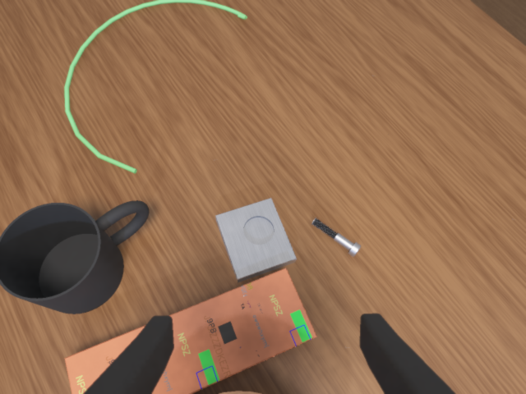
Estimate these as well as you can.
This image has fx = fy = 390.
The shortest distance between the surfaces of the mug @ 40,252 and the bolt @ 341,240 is 14 centimeters.
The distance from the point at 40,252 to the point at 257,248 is 18 centimeters.
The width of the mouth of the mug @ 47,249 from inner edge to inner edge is 7 centimeters.
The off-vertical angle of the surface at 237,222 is 90 degrees.
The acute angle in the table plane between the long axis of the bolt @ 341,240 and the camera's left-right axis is 37 degrees.
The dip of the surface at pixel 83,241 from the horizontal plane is 0 degrees.
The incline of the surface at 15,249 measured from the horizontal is 90 degrees.
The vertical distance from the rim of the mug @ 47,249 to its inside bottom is 6 centimeters.
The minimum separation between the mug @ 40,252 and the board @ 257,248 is 6 centimeters.
